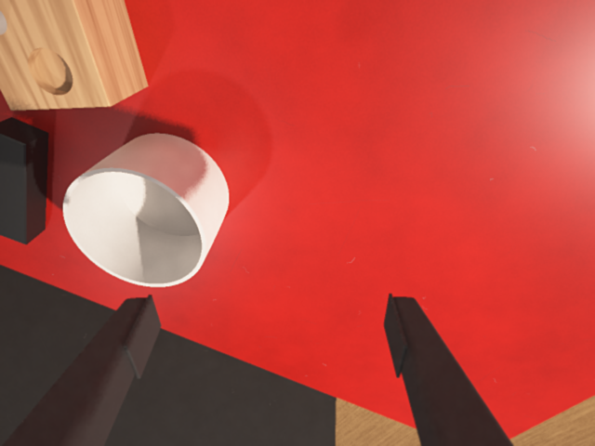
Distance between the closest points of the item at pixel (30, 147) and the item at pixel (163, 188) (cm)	4
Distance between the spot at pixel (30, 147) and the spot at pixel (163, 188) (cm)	7
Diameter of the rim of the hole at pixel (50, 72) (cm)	2
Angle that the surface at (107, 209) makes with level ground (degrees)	89
